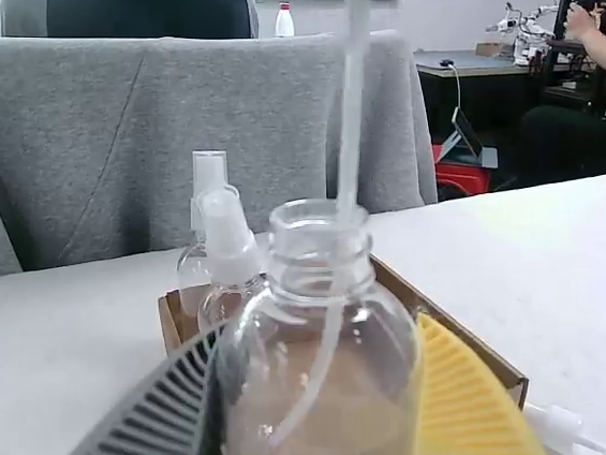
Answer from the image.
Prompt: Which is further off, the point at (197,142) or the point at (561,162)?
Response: the point at (561,162)

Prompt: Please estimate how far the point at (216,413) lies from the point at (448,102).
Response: around 87.5in

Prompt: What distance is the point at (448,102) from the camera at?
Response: around 84.0in

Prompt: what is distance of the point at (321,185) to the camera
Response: around 21.6in

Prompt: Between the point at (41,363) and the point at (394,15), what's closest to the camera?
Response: the point at (41,363)

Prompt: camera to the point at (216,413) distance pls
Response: around 3.7in

